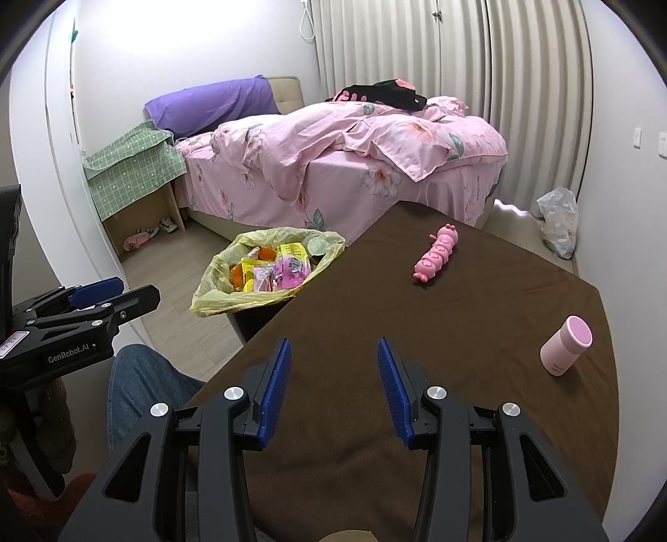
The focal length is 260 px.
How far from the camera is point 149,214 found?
1.59 metres

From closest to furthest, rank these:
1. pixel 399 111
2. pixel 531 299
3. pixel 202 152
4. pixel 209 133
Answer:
1. pixel 531 299
2. pixel 399 111
3. pixel 202 152
4. pixel 209 133

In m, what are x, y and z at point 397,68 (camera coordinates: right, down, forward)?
(0.590, -1.971, 1.731)

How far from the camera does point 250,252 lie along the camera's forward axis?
467mm

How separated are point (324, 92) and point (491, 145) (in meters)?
2.47

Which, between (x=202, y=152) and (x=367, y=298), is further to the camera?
(x=202, y=152)

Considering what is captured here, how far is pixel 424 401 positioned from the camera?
7.4 cm

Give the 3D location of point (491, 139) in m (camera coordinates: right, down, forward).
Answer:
(0.548, -0.492, 0.671)

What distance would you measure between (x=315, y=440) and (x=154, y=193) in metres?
2.04

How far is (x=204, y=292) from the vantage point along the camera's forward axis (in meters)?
0.39

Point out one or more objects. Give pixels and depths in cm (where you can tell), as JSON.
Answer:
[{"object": "upright pink cup", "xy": [565, 346]}, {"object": "yellow bag", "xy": [209, 292], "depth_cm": 37.2}, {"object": "brown table", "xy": [480, 317], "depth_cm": 30.3}, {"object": "white plastic bag", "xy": [559, 221]}, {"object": "pink caterpillar toy", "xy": [436, 259], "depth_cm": 35.8}]

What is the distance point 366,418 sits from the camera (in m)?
0.22

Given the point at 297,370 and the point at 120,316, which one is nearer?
the point at 120,316

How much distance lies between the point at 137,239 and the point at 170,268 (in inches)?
26.11

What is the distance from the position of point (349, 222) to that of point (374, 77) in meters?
2.20

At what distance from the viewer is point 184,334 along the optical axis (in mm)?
938

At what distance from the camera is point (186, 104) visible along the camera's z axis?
138.0cm

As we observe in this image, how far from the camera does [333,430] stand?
208 mm
